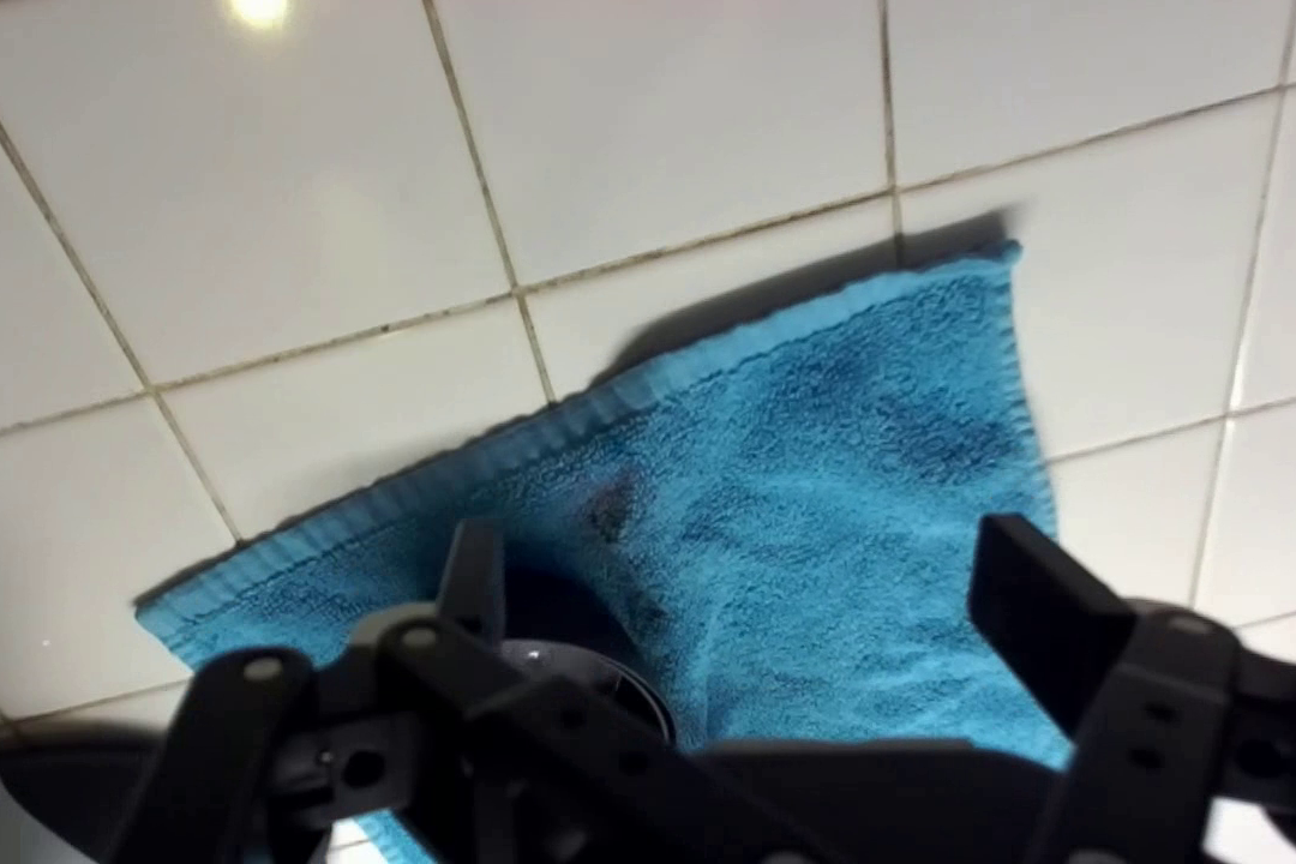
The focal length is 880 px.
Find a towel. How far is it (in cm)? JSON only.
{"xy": [759, 484], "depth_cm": 29.1}
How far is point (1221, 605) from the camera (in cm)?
34.9
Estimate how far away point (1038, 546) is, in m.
0.140
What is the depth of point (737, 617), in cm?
32.0
